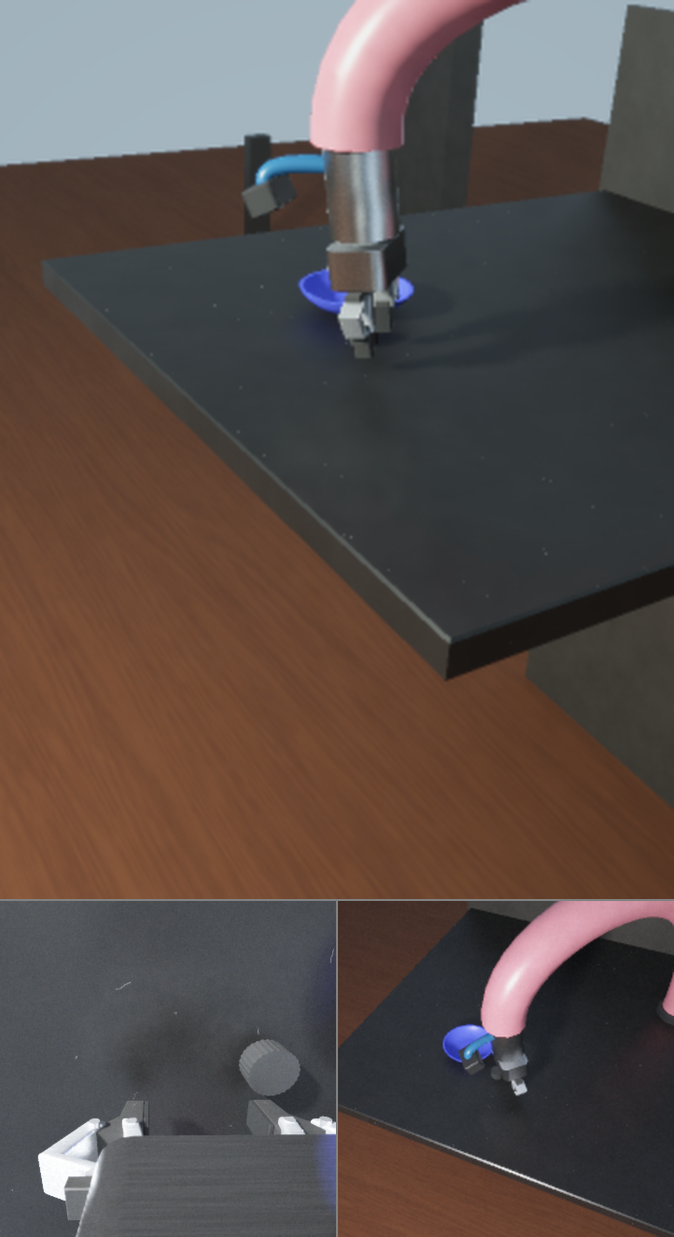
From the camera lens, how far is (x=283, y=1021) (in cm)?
13.8

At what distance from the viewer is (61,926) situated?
111 millimetres

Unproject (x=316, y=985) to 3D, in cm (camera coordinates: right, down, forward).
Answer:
(6.9, -3.9, 13.1)

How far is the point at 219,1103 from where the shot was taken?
159 mm

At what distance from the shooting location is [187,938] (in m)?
0.117

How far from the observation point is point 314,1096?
0.161m

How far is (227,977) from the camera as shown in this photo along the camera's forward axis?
0.126 metres

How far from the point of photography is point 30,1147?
0.537 ft

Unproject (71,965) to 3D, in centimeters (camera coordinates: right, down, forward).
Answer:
(-4.4, -4.6, 11.8)

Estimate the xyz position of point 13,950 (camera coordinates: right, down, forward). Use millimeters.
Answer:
(-68, -52, 113)

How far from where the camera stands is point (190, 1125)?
0.540 ft

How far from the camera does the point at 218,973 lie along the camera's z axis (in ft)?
0.410

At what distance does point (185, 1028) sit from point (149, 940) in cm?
4.4
